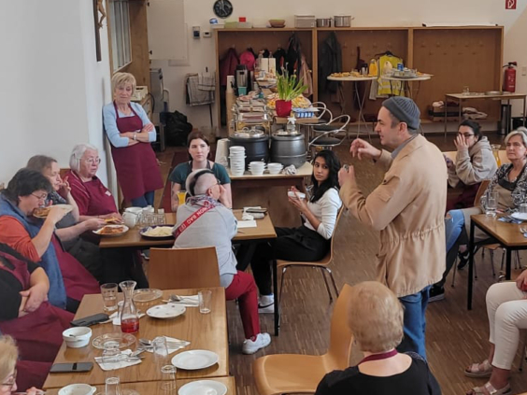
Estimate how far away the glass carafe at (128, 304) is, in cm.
361.9
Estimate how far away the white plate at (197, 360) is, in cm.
335.9
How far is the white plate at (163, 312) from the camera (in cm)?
389.8
